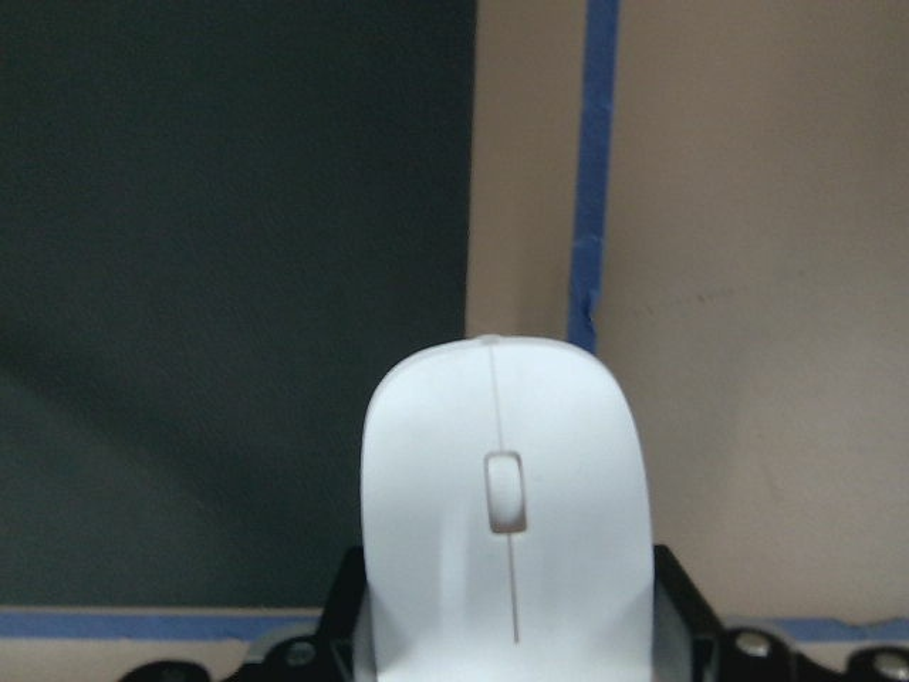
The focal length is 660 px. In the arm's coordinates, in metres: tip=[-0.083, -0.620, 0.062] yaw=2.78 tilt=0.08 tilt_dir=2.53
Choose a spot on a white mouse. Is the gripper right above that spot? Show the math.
White mouse: pixel (509, 550)
Going straight down, the gripper lands at: (506, 580)
Gap right in the image ≈ -0.002 m
Gap up in the image ≈ 0.020 m
Image right, in the arm's axes = (cos(yaw), sin(yaw)) = (cos(2.78), sin(2.78)) = (-0.935, 0.354)
Image up, in the arm's axes = (-sin(yaw), cos(yaw)) = (-0.354, -0.935)
Move = gap right × image right + gap up × image up = -0.002 × (-0.935, 0.354) + 0.020 × (-0.354, -0.935) = (-0.005, -0.019) m
New position = tip + move = (-0.083, -0.620) + (-0.005, -0.019) = (-0.088, -0.639) m
Distance to move = √((-0.005)² + (-0.019)²) = 0.01965 m
Lined up (within 0.02 m)? 0.01965 < 0.02, so yes
